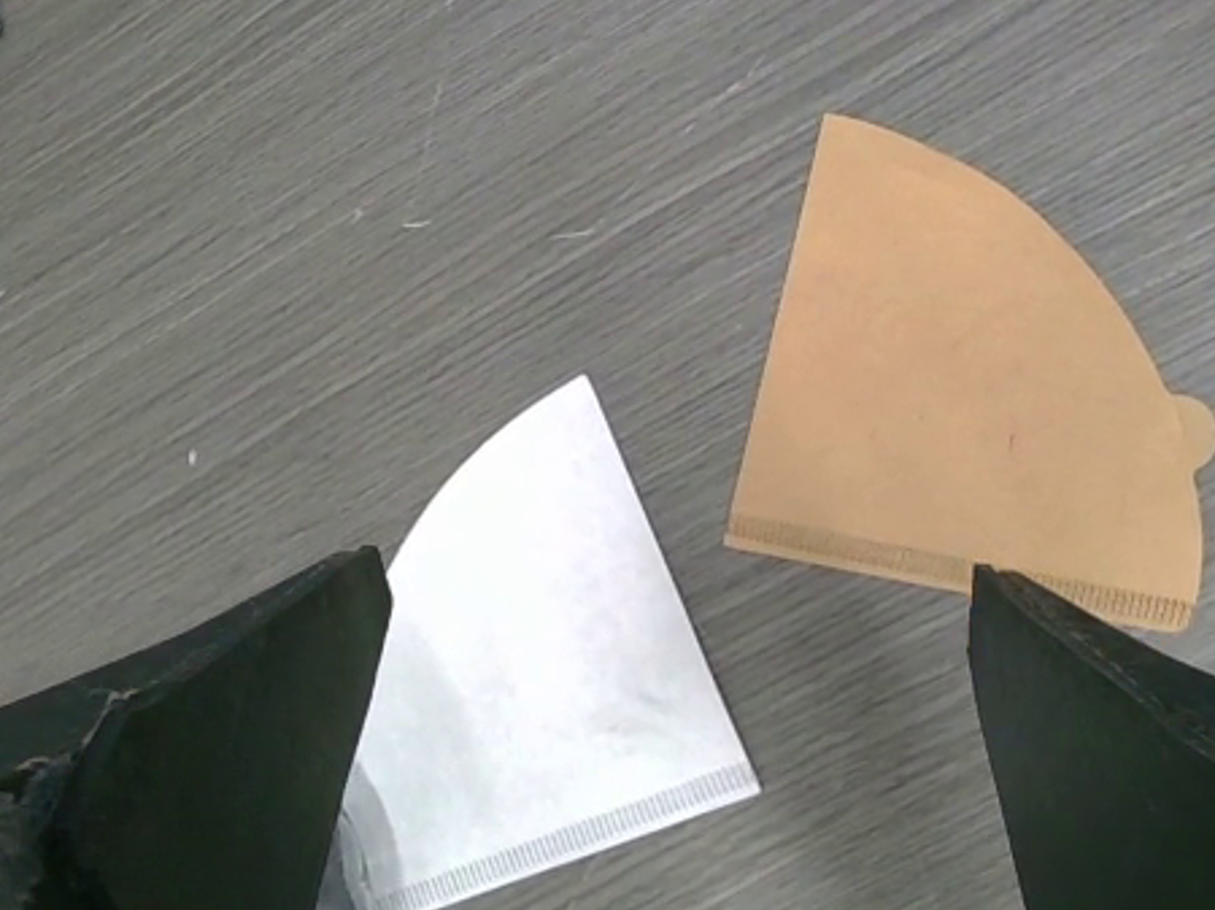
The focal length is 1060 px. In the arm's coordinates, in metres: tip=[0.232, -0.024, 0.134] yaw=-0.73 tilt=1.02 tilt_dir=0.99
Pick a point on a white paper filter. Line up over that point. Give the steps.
White paper filter: pixel (552, 725)
Spot straight below the gripper: (794, 601)
Offset right in the picture ≈ -0.064 m
Offset up in the picture ≈ -0.033 m
Picture right, in the arm's axes = (cos(yaw), sin(yaw)) = (cos(-0.73), sin(-0.73)) = (0.745, -0.667)
Picture up, in the arm's axes = (-sin(yaw), cos(yaw)) = (0.667, 0.745)
Move = offset right * picture right + offset up * picture up = -0.064 * (0.745, -0.667) + (-0.033) * (0.667, 0.745) = (-0.070, 0.018) m
Goal = tip + move = (0.232, -0.024) + (-0.070, 0.018) = (0.162, -0.006) m
Length of the move = sqrt((-0.070)^2 + 0.018^2) = 0.072 m
Lined up already (within 0.02 m)? 0.072 >= 0.02, so no
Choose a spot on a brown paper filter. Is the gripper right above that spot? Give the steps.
Brown paper filter: pixel (965, 406)
Spot straight below the gripper: (794, 601)
Offset right in the picture ≈ 0.043 m
Offset up in the picture ≈ 0.049 m
Picture right, in the arm's axes = (cos(yaw), sin(yaw)) = (cos(-0.73), sin(-0.73)) = (0.745, -0.667)
Picture up, in the arm's axes = (-sin(yaw), cos(yaw)) = (0.667, 0.745)
Move = offset right * picture right + offset up * picture up = 0.043 * (0.745, -0.667) + 0.049 * (0.667, 0.745) = (0.065, 0.008) m
Goal = tip + move = (0.232, -0.024) + (0.065, 0.008) = (0.297, -0.016) m
Length of the move = sqrt(0.065^2 + 0.008^2) = 0.065 m
Lined up (within 0.02 m)? 0.065 >= 0.02, so no
